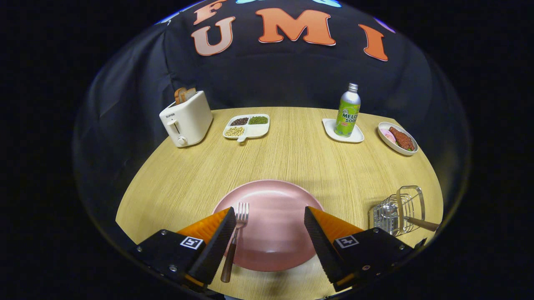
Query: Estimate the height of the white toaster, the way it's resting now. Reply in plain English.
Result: In this pose, the height of the white toaster is 16.5 centimeters.
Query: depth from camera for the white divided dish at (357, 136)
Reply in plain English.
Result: From the viewpoint of this photo, the white divided dish at (357, 136) is 39.6 centimeters away.
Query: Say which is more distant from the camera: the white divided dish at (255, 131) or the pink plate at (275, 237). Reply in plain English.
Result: Of the pair the white divided dish at (255, 131) and the pink plate at (275, 237), the one farther out is the white divided dish.
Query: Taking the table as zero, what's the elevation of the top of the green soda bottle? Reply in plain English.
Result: Measured up from the table, the highest point of the green soda bottle is at 19.7 centimeters.
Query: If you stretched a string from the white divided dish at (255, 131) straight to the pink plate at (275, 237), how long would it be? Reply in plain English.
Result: The white divided dish at (255, 131) and the pink plate at (275, 237) sit about 36.0 centimeters from each other.
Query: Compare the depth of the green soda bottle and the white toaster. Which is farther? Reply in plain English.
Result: From the camera's viewpoint, the farther of the green soda bottle and the white toaster is the white toaster.
